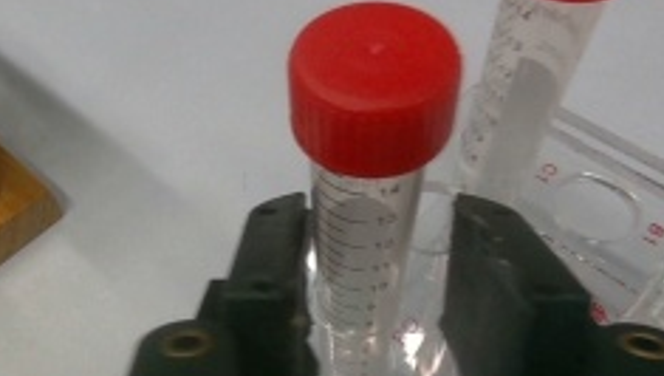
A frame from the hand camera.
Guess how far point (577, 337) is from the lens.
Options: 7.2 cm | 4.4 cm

7.2 cm

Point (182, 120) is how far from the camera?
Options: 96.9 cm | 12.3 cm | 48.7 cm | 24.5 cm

24.5 cm

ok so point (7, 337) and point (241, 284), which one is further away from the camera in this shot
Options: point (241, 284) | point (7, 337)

point (7, 337)

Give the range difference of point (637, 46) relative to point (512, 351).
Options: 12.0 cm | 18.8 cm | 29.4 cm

18.8 cm

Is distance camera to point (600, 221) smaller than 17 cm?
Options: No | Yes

No

